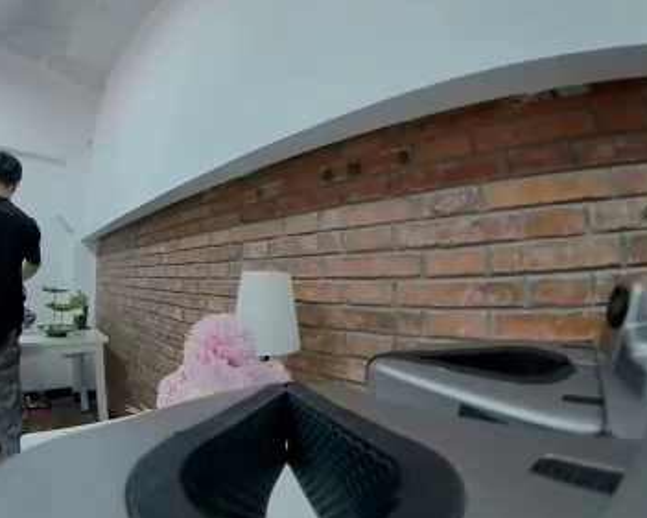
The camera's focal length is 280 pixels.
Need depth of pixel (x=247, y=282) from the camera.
Approximately 57.6cm

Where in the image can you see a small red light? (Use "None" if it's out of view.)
None

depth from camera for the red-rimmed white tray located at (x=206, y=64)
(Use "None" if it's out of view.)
None

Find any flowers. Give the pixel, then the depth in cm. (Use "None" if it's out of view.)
(x=220, y=351), 19.9cm

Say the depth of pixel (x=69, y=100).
Approximately 170.8cm

